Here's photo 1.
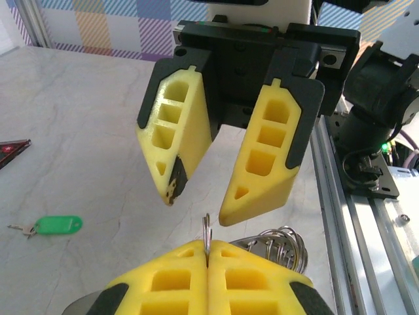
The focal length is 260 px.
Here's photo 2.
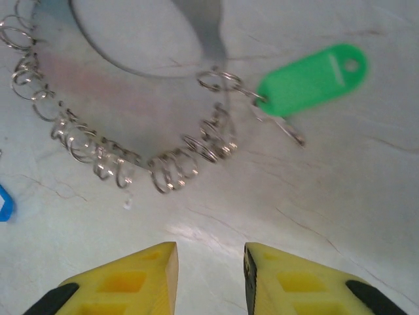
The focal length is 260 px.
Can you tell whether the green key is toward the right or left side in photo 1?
left
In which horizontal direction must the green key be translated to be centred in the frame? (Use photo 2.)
left
